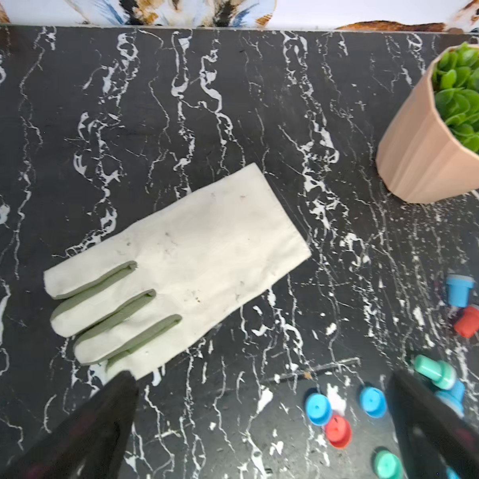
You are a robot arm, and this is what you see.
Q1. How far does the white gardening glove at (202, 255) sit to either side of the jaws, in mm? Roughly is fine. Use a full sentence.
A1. With respect to the gripper tips, the lateral displacement of the white gardening glove is 68 mm to the left.

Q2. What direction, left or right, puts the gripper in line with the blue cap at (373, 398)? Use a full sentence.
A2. With respect to the fingers, the blue cap at (373, 398) is located on the right.

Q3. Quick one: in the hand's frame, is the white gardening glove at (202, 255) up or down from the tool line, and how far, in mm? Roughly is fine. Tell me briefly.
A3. It's 64 mm down.

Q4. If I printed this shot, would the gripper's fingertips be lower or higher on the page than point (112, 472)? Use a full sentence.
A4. In the shot, the gripper's fingertips appear higher than point (112, 472).

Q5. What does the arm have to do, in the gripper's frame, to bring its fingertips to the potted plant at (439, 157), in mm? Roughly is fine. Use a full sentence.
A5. Using the gripper's own axes, the move from the fingertips to the potted plant is 171 mm to the right, 33 mm up and 202 mm forward.

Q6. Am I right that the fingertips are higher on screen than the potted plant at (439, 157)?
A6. No.

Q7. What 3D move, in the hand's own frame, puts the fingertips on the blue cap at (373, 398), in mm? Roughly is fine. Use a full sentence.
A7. The gripper should go 116 mm to the right, 187 mm down and 118 mm forward.

